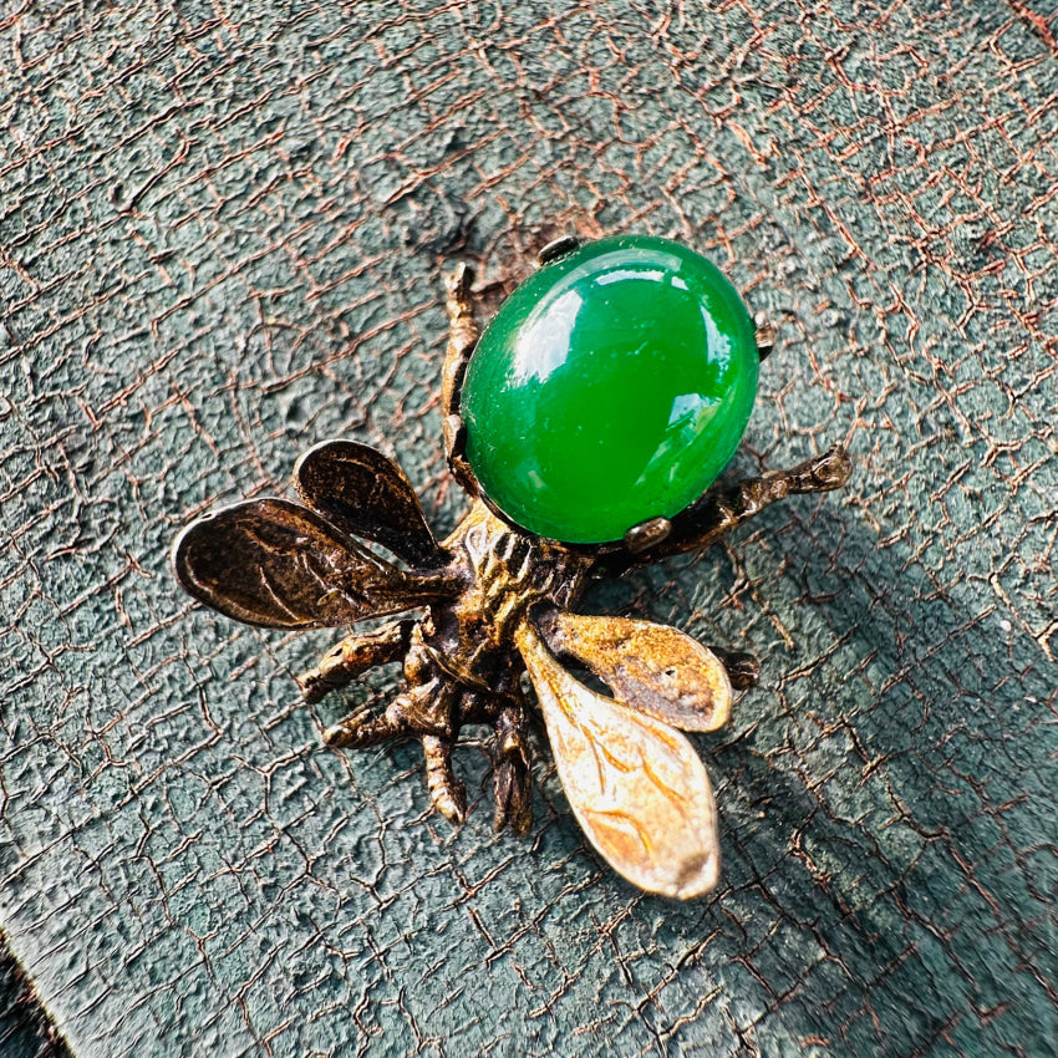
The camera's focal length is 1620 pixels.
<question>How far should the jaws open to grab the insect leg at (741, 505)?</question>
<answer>2 mm</answer>
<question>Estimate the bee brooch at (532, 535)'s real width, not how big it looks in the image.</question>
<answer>30 mm</answer>
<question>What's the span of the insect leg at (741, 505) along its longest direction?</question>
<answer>14 mm</answer>
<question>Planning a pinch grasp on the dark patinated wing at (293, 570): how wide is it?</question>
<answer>6 mm</answer>
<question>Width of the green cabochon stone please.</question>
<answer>13 mm</answer>
